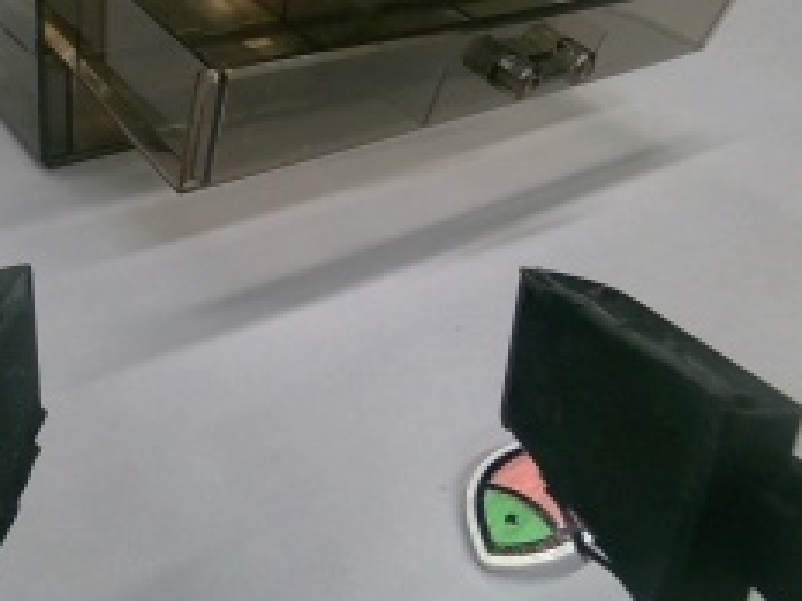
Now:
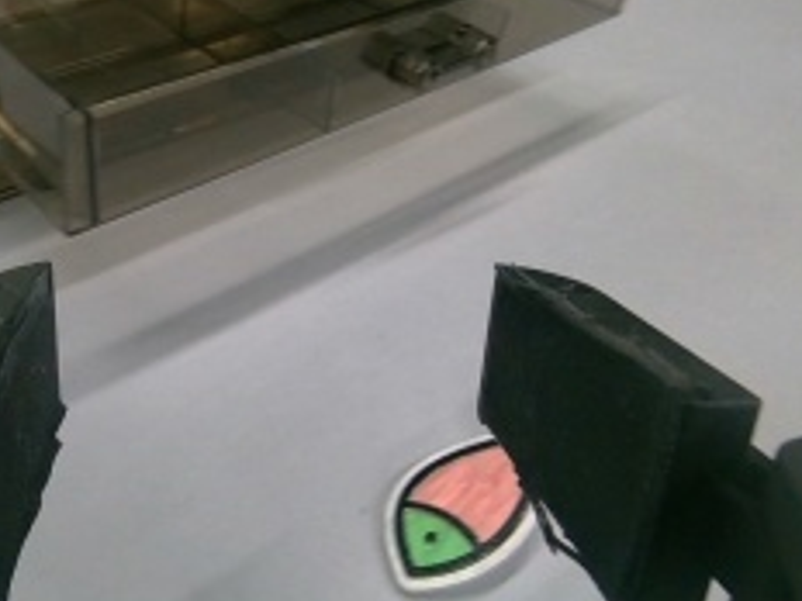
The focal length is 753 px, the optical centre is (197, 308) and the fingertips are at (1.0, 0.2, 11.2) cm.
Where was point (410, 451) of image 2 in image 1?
[491, 436]
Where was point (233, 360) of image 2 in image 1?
[314, 335]
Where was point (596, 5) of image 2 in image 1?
[680, 38]
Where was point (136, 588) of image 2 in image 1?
[222, 536]
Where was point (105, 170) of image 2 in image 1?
[223, 134]
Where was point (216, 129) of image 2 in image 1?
[319, 110]
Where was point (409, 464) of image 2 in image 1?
[490, 449]
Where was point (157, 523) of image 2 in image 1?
[240, 479]
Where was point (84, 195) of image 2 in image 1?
[204, 154]
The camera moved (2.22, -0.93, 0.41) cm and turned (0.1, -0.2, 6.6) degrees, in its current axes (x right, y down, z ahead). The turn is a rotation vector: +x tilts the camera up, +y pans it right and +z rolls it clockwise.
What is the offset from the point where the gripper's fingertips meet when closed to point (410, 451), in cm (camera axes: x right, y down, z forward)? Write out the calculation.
Match in image 1: (491, 436)
Lens distortion: small
With the camera's turn undone = (491, 436) rotated by (-0.1, 0.2, -6.6) degrees = (507, 403)
Shift in x = 507 - 410 = 97 px
Pixels from centre = 507 - 197 = 310 px
Depth = (focal length * move right - pixels from centre * move ahead) / shift = (753 * 2.22 - 310 * 0.41) / 97 = (1671.66 - 127.1) / 97 = 1544.56 / 97 = 15.9 cm
Right of the camera = (x - centre x) * depth / focal length = (410 - 197) * 15.9 / 753 = 4.5 cm
Down from the camera = (y - centre y) * depth / focal length = (451 - 308) * 15.9 / 753 = 3.0 cm
Offset = (right, down, depth) - fingertips = (4.5, 3.0, 15.9) - (1.0, 0.2, 11.2) = (3.5, 2.8, 4.7) cm
Between the fingers? no
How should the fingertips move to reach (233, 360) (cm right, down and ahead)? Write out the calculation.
Match in image 1: (314, 335)
Lens distortion: small
With the camera's turn undone = (314, 335) rotated by (-0.1, 0.2, -6.6) degrees = (319, 323)
Shift in x = 319 - 233 = 86 px
Pixels from centre = 319 - 197 = 122 px
Depth = (focal length * move right - pixels from centre * move ahead) / shift = (753 * 2.22 - 122 * 0.41) / 86 = (1671.66 - 50.02) / 86 = 1621.64 / 86 = 18.9 cm
Right of the camera = (x - centre x) * depth / focal length = (233 - 197) * 18.9 / 753 = 0.9 cm
Down from the camera = (y - centre y) * depth / focal length = (360 - 308) * 18.9 / 753 = 1.3 cm
Offset = (right, down, depth) - fingertips = (0.9, 1.3, 18.9) - (1.0, 0.2, 11.2) = (-0.1, 1.1, 7.7) cm
Between the fingers? no
